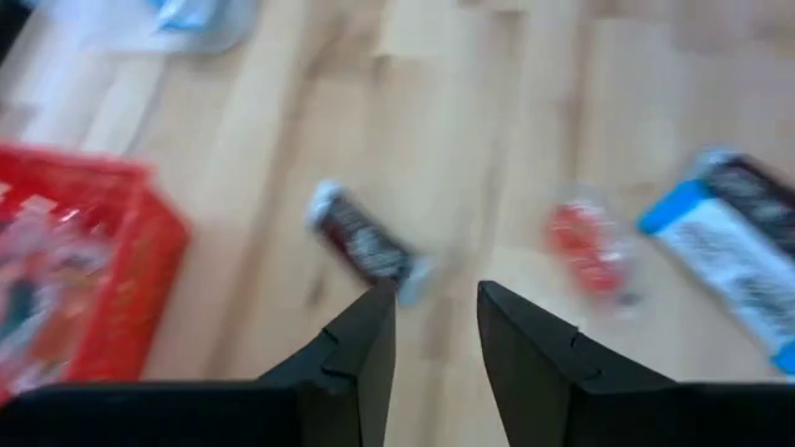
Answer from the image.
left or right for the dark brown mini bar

left

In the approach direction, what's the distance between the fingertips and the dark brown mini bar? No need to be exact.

93mm

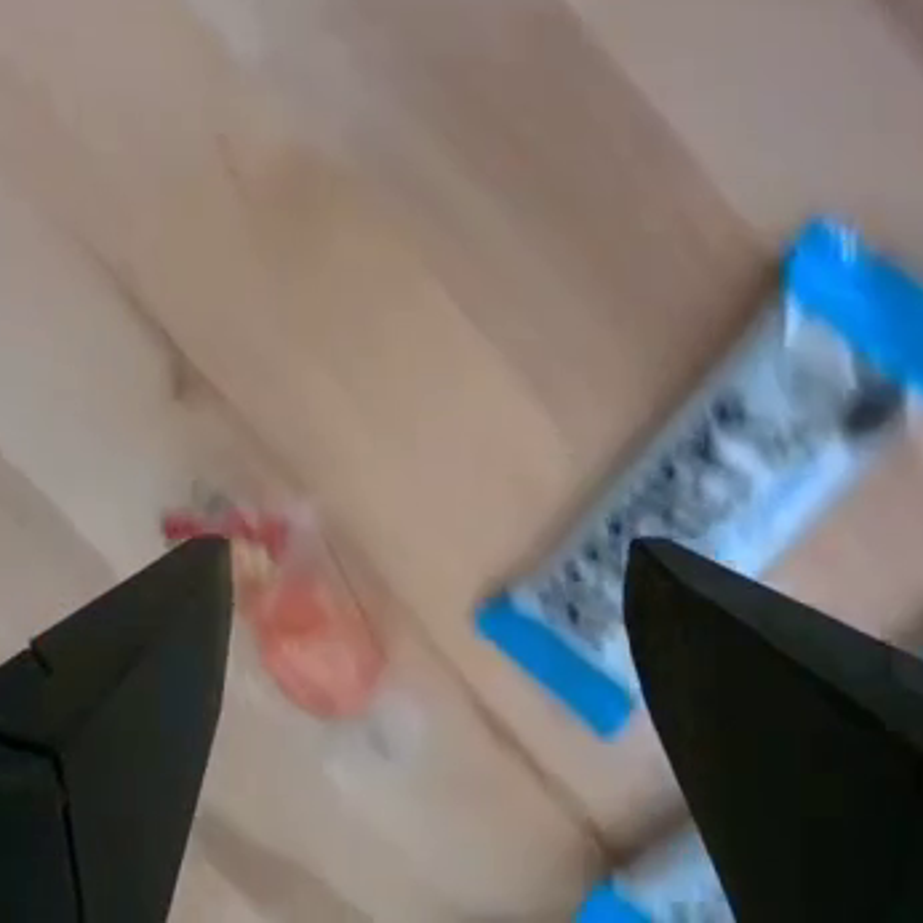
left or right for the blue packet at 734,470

right

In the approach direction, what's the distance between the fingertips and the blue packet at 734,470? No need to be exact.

32mm

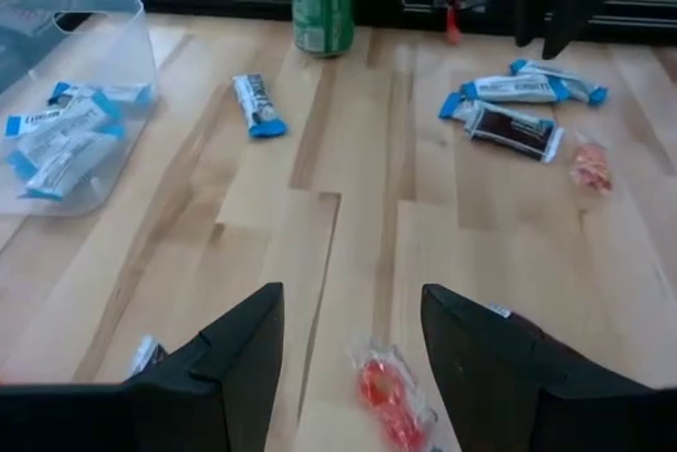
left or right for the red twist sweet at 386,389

right

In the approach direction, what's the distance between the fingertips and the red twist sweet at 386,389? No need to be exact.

78mm

